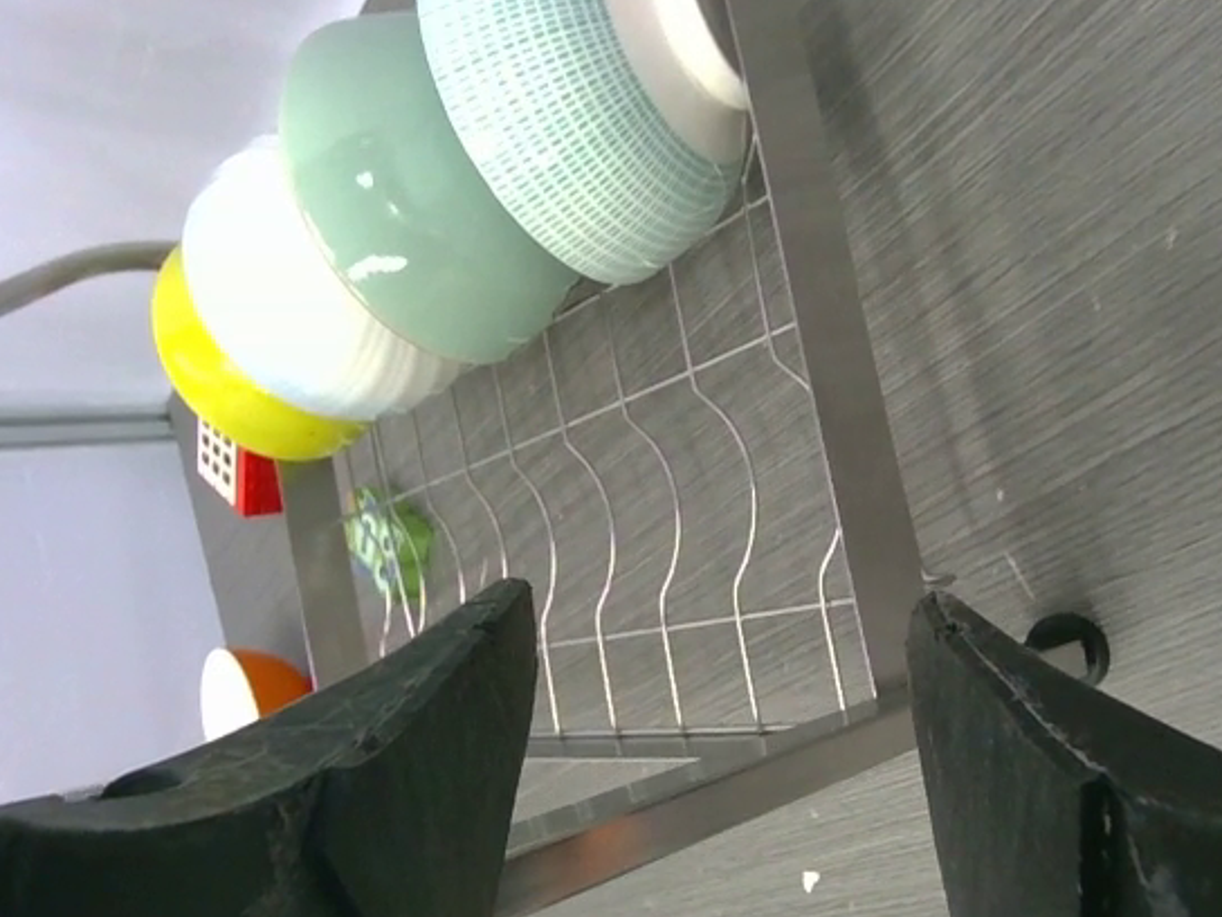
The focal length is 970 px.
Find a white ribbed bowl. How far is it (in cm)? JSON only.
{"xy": [284, 315], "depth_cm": 34.0}
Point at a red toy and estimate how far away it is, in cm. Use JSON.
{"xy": [243, 477], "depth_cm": 66.1}
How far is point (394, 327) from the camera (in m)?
0.316
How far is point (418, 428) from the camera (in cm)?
54.5
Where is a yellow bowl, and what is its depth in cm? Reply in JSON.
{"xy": [263, 423], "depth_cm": 39.9}
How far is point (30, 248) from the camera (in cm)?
66.3
